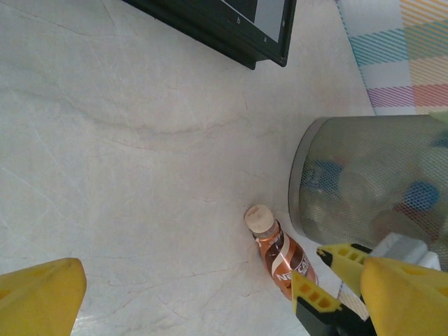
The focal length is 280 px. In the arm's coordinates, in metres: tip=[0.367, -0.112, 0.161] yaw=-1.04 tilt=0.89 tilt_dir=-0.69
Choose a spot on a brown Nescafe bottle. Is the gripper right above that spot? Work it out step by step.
Brown Nescafe bottle: at (283, 255)
Going straight down, the gripper lands at: (61, 198)
Gap right in the image: about 0.229 m
Gap up in the image: about -0.119 m
Image right, in the arm's axes = (cos(yaw), sin(yaw)) = (cos(-1.04), sin(-1.04)) = (0.506, -0.862)
Image up, in the arm's axes = (-sin(yaw), cos(yaw)) = (0.862, 0.506)
Move = gap right * image right + gap up * image up = 0.229 * (0.506, -0.862) + (-0.119) * (0.862, 0.506) = (0.013, -0.258) m
New position = tip + move = (0.367, -0.112) + (0.013, -0.258) = (0.380, -0.370) m
Distance to move = sqrt(0.013^2 + (-0.258)^2) = 0.258 m
Lined up (within 0.02 m)? 0.258 >= 0.02, so no
